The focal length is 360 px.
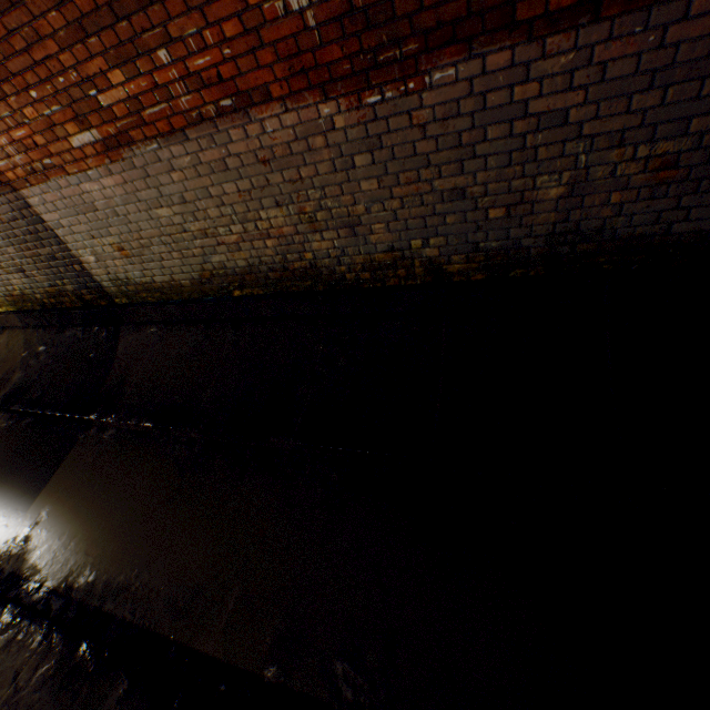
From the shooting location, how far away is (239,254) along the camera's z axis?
12.1 ft

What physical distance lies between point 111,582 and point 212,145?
3.62 m

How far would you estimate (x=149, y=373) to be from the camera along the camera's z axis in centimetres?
445

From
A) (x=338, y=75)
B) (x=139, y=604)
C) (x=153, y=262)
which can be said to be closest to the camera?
(x=338, y=75)

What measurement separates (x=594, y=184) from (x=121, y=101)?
11.7 feet

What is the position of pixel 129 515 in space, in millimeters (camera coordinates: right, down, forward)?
(-2074, 1473, 3262)

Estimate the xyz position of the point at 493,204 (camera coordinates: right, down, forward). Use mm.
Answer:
(1030, -1121, 2648)

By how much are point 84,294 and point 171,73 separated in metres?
3.67

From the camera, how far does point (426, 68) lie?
7.09 ft

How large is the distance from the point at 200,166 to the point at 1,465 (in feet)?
14.2

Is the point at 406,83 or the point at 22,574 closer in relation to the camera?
the point at 406,83

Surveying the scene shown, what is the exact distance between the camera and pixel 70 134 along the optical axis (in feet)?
10.3

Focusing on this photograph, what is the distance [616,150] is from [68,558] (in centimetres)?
523

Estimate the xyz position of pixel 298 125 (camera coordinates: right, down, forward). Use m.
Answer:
(-0.41, -1.68, 2.60)

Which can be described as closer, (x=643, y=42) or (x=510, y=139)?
(x=643, y=42)

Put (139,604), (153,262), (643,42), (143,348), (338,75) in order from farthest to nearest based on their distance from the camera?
(143,348), (153,262), (139,604), (338,75), (643,42)

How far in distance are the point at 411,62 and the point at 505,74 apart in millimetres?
564

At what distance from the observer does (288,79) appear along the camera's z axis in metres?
2.39

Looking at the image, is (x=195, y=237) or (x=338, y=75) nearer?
(x=338, y=75)

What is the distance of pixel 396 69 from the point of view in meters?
2.20

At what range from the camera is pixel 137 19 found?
2.33m

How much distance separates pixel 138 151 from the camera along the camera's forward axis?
311 centimetres

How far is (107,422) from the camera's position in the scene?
4164 mm
